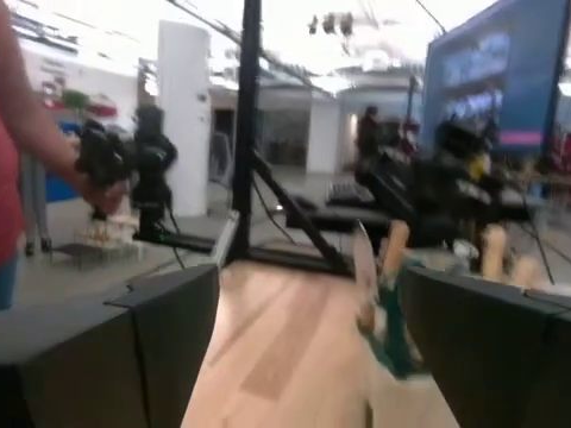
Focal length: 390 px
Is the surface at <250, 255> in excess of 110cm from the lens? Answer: Nope.
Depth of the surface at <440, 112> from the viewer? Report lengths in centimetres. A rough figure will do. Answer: 134cm.
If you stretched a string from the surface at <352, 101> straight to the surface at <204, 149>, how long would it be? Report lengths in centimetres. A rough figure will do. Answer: 192cm.
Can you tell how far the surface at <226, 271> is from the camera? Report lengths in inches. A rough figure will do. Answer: 30in.
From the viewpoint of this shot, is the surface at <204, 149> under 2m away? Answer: Nope.
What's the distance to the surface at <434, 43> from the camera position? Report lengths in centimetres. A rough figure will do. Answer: 139cm.
